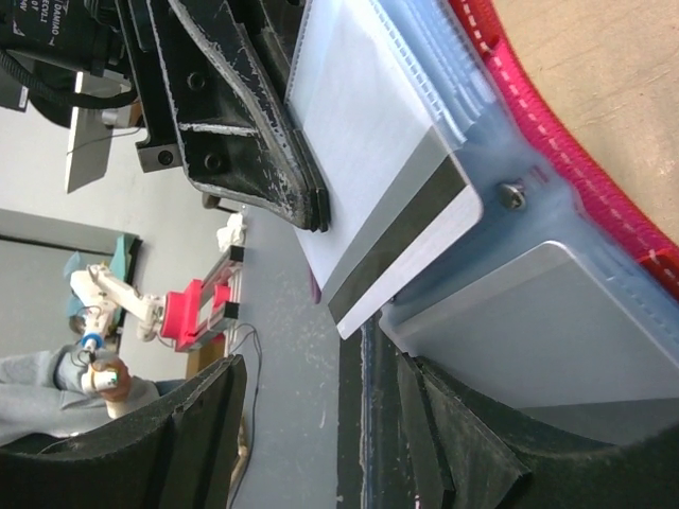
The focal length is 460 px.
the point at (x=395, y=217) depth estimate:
3.9 in
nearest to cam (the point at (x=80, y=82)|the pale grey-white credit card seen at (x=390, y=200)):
The pale grey-white credit card seen at (x=390, y=200)
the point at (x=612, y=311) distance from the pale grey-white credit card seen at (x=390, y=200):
1.8 in
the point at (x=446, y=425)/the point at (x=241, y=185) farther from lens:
The point at (x=241, y=185)
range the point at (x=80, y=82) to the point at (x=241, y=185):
5.9 in
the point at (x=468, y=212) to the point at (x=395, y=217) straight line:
0.9 in
